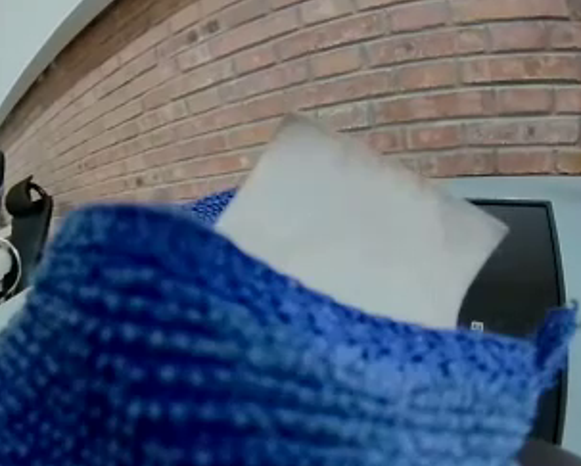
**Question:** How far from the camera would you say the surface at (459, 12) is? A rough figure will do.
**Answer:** 43 centimetres

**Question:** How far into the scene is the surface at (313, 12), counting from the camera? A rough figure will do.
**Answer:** 53 centimetres

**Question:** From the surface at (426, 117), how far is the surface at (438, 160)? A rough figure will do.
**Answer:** 9 centimetres

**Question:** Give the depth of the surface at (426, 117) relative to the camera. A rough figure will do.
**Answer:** 54 centimetres

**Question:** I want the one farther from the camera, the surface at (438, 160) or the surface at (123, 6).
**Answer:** the surface at (123, 6)

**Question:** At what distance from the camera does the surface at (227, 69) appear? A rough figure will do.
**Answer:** 66 centimetres

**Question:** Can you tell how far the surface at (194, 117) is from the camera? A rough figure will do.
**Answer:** 75 centimetres

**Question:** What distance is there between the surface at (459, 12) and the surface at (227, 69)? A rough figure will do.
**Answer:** 53 centimetres

